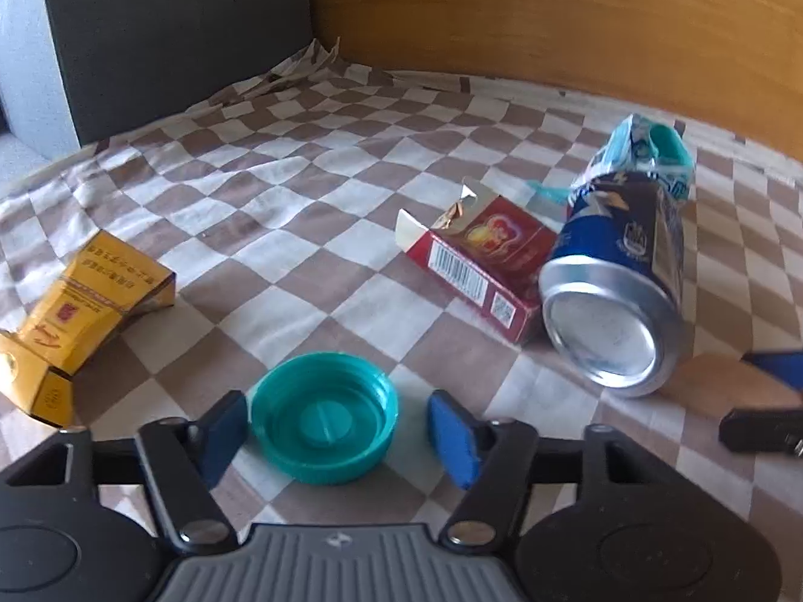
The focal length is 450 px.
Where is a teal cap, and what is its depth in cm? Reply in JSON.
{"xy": [324, 412], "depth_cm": 14.9}
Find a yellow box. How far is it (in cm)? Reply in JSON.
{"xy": [108, 284], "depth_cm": 19.0}
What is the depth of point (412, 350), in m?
0.185
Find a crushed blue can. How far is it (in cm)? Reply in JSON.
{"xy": [609, 278], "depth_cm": 12.6}
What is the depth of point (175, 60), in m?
0.420
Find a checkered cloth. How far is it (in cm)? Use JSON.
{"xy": [270, 193], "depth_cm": 30.9}
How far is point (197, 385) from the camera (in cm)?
17.6
